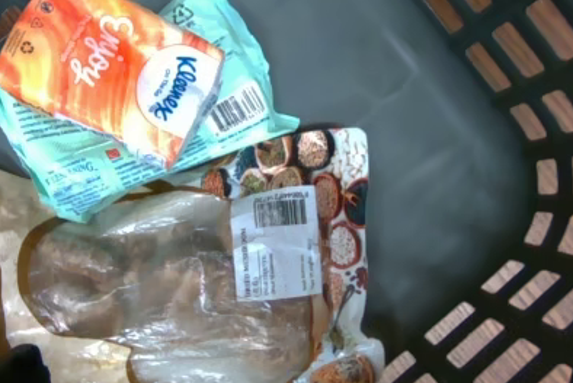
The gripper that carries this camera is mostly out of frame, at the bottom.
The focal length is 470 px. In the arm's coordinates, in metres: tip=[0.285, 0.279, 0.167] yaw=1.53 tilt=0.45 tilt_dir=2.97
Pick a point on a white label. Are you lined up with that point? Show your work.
White label: pixel (275, 220)
Going straight down, the gripper lands at: (268, 279)
Gap right in the image ≈ 0.003 m
Gap up in the image ≈ 0.027 m
Image right, in the arm's axes = (cos(yaw), sin(yaw)) = (cos(1.53), sin(1.53)) = (0.041, 0.999)
Image up, in the arm's axes = (-sin(yaw), cos(yaw)) = (-0.999, 0.041)
Move = gap right · image right + gap up · image up = 0.003 · (0.041, 0.999) + 0.027 · (-0.999, 0.041) = (-0.027, 0.004) m
New position = tip + move = (0.285, 0.279) + (-0.027, 0.004) = (0.258, 0.283) m
Length of the move = √((-0.027)² + 0.004²) = 0.027 m
Lined up (within 0.02 m)? 0.027 ≥ 0.02, so no
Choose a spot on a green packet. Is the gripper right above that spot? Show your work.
Green packet: pixel (80, 165)
Going straight down, the gripper lands at: (268, 279)
Gap right in the image ≈ -0.084 m
Gap up in the image ≈ 0.051 m
Image right, in the arm's axes = (cos(yaw), sin(yaw)) = (cos(1.53), sin(1.53)) = (0.041, 0.999)
Image up, in the arm's axes = (-sin(yaw), cos(yaw)) = (-0.999, 0.041)
Move = gap right · image right + gap up · image up = -0.084 · (0.041, 0.999) + 0.051 · (-0.999, 0.041) = (-0.054, -0.082) m
New position = tip + move = (0.285, 0.279) + (-0.054, -0.082) = (0.231, 0.197) m
Length of the move = √((-0.054)² + (-0.082)²) = 0.098 m
Lined up (within 0.02 m)? 0.098 ≥ 0.02, so no
